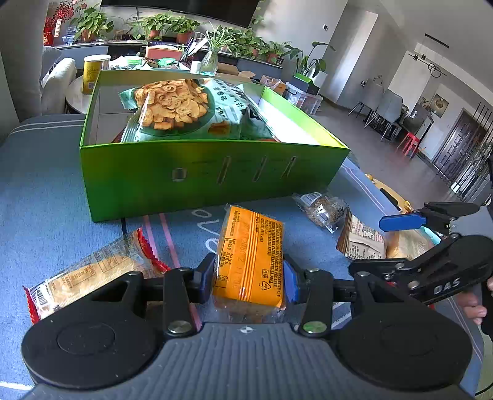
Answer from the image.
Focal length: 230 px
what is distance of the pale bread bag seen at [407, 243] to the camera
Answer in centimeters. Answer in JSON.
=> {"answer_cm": 22.0}
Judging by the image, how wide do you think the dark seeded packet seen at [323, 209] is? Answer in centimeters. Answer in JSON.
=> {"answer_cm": 3.3}
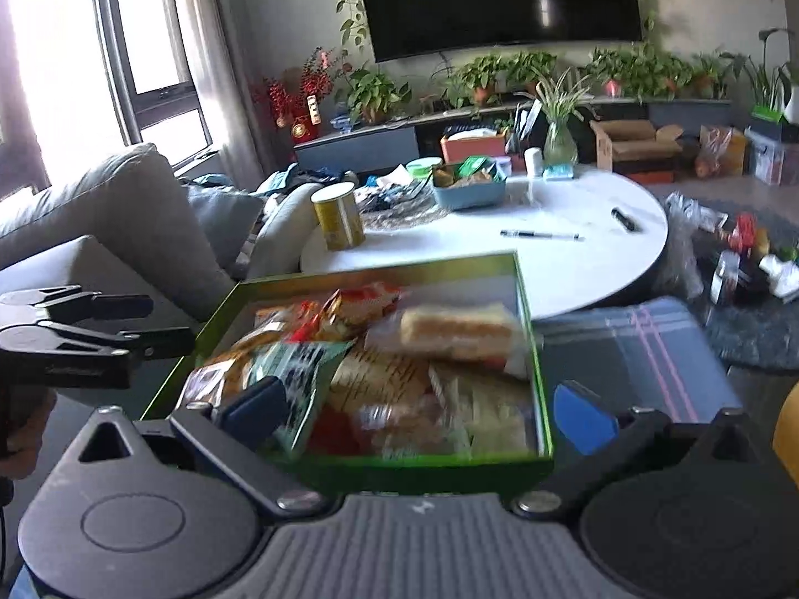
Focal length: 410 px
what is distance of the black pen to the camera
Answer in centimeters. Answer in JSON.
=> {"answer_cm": 71.4}
